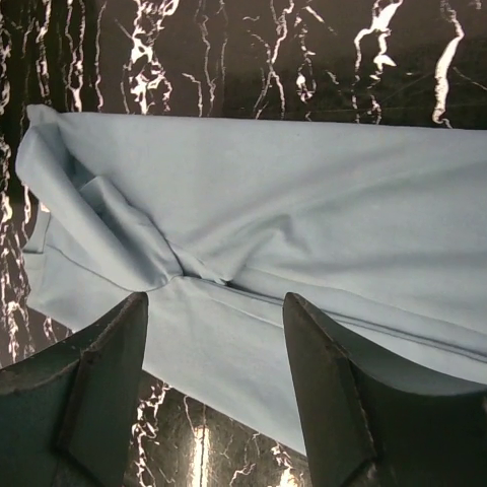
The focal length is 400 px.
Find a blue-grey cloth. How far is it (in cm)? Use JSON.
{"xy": [403, 228], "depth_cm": 25.4}
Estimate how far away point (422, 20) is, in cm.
24.0
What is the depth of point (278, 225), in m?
0.30
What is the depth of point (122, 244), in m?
0.39
